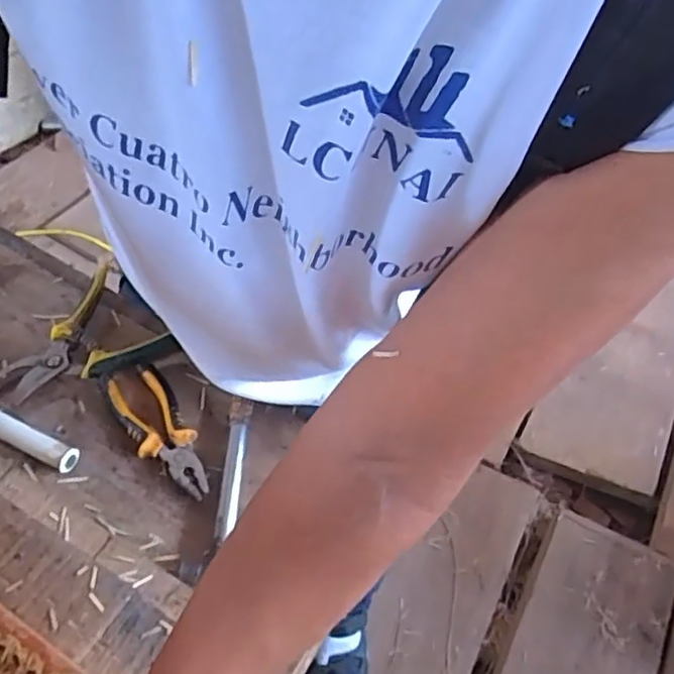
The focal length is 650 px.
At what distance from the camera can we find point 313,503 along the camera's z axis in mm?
329

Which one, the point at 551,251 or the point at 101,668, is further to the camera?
the point at 101,668

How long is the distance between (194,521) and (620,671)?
985 millimetres

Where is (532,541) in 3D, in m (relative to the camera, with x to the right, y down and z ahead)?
(0.415, 0.434, 1.379)

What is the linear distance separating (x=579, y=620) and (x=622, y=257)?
4.026 feet

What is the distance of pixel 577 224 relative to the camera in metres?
0.22

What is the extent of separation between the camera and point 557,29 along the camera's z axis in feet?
0.59

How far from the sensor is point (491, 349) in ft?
0.84

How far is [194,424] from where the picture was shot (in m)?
0.65

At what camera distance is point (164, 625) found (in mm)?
468

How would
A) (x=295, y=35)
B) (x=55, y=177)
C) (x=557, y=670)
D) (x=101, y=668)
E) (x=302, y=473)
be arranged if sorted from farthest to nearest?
(x=55, y=177), (x=557, y=670), (x=101, y=668), (x=302, y=473), (x=295, y=35)

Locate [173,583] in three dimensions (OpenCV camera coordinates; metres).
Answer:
(-0.135, 0.203, 0.533)

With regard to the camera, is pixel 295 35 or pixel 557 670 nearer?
pixel 295 35

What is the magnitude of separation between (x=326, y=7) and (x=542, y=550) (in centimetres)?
133.6

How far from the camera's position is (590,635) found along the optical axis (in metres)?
1.22

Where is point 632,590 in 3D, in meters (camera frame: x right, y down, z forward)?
(0.575, 0.495, 1.266)

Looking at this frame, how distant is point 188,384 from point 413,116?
1.666ft

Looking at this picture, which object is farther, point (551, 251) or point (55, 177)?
point (55, 177)

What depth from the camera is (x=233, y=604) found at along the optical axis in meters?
0.33

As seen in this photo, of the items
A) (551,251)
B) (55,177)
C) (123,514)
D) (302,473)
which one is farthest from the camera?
(55,177)

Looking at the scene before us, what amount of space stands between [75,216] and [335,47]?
1815 mm

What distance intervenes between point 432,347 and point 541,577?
1177 mm

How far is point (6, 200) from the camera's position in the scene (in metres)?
1.91
